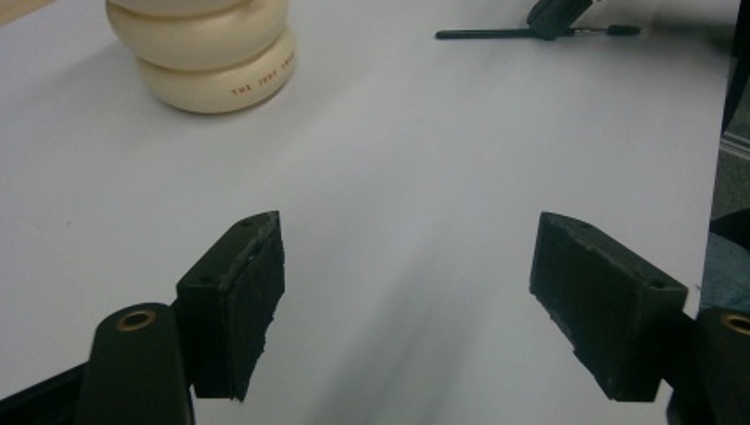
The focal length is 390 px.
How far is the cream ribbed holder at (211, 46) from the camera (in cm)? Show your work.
True span ≈ 9.1 cm
Opposite edges: (137, 56), (294, 56)
Apparent span = 294 - 137 = 157 px
Distance from the camera = focal length × true span / apparent span = 390 × 9.1 / 157 = 22.6 cm
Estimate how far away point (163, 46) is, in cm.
20.6
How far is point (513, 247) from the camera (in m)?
0.205
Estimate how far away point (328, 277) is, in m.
0.193
